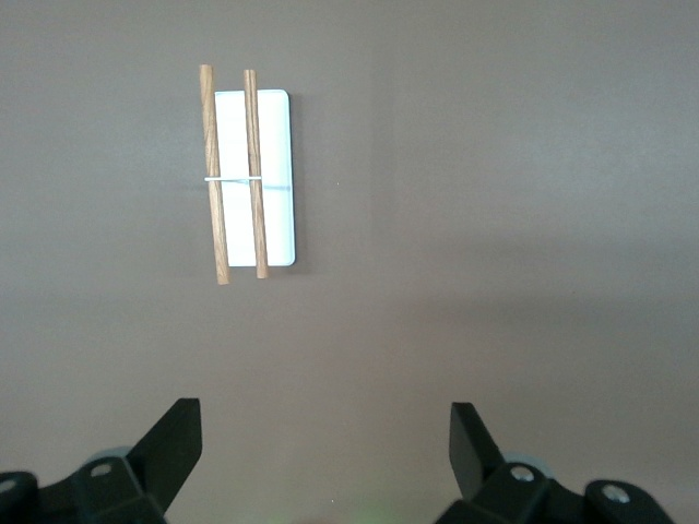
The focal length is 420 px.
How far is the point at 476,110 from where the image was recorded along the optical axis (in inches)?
22.45

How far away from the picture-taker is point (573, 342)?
0.620 meters

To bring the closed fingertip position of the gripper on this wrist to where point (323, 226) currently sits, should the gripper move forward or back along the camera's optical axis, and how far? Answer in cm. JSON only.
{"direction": "forward", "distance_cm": 44.0}

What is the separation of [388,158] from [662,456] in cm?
61.7

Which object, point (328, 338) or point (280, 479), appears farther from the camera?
point (280, 479)

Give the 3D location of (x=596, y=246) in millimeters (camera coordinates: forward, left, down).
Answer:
(595, -345, -29)

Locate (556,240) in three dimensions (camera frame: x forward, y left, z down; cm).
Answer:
(59.6, -28.8, -3.7)

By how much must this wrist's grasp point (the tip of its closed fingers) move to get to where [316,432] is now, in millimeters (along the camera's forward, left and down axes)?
(495, 47, 197)

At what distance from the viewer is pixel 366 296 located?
61.9cm

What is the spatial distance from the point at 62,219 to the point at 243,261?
0.276 metres

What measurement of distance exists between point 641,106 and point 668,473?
0.551m

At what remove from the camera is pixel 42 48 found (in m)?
0.575

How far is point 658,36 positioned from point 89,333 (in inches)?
35.49

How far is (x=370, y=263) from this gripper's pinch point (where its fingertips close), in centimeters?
45.3

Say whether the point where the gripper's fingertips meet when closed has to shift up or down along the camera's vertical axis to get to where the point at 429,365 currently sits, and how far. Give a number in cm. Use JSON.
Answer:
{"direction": "down", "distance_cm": 8.5}

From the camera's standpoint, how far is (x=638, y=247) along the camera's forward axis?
1.948 ft

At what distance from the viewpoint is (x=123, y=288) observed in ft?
2.065

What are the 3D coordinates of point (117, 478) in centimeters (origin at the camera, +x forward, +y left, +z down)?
(10.7, 6.0, 5.4)

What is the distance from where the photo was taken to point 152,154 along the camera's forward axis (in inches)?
23.42

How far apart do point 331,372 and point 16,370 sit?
1.618ft

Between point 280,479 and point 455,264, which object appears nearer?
point 455,264

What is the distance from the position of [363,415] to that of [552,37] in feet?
1.947

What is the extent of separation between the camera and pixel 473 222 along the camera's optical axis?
59.6cm

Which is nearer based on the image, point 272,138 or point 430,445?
point 272,138

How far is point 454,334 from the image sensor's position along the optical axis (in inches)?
24.58
